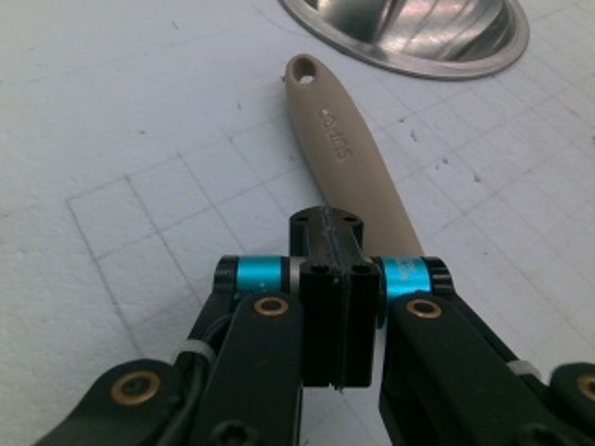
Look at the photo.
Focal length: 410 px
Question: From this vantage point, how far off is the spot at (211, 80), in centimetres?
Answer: about 16.5 cm

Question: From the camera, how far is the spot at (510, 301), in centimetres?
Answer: about 13.6 cm

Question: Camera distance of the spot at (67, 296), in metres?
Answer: about 0.110 m

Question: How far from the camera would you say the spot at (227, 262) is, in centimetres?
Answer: about 7.3 cm

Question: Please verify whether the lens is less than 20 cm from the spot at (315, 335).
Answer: yes

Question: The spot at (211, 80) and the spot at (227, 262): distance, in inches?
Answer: about 4.6 in

